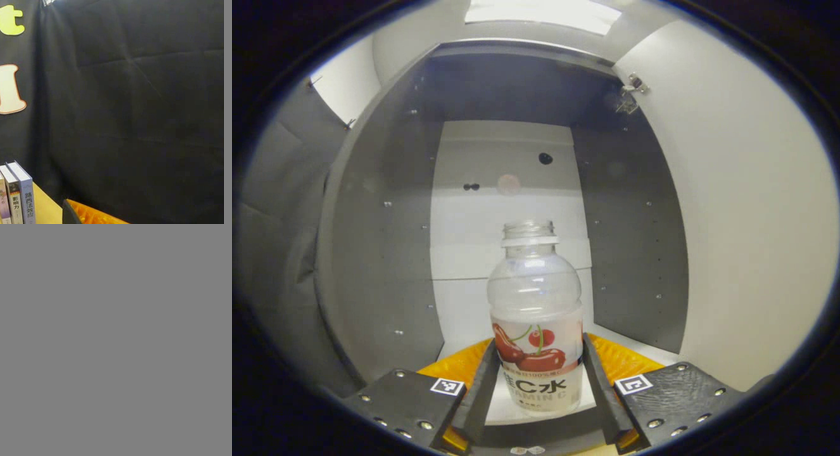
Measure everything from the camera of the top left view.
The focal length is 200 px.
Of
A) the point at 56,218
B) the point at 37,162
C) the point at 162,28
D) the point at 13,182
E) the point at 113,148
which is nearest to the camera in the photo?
the point at 13,182

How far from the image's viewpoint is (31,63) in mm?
985

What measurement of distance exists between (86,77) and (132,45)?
292 millimetres

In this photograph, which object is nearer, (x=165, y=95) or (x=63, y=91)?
(x=165, y=95)

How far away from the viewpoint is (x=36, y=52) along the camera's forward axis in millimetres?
1013

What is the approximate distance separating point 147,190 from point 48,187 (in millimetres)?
622

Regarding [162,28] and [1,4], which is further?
[1,4]

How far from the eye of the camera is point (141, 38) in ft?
2.474

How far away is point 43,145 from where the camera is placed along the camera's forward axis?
3.296 ft

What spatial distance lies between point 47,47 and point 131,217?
1.109 metres

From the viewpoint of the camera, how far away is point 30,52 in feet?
3.233

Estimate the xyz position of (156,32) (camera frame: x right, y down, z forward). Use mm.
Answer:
(224, -348, 717)

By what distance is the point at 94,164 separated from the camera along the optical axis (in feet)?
2.907

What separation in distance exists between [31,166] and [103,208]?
488mm

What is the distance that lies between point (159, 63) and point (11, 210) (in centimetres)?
77.9

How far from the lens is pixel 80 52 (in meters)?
0.925

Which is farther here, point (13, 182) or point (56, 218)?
point (56, 218)

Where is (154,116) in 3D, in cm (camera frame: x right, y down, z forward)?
(17.6, 1.7, 75.0)

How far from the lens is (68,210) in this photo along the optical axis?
12.9cm

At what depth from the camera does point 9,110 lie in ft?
2.870

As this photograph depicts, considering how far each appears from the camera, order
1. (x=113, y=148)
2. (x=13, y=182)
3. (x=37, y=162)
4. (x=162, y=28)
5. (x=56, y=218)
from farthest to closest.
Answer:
(x=37, y=162)
(x=113, y=148)
(x=162, y=28)
(x=56, y=218)
(x=13, y=182)

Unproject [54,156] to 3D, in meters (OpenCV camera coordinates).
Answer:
(-0.314, 0.283, 1.004)

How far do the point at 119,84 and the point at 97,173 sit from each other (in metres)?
0.467
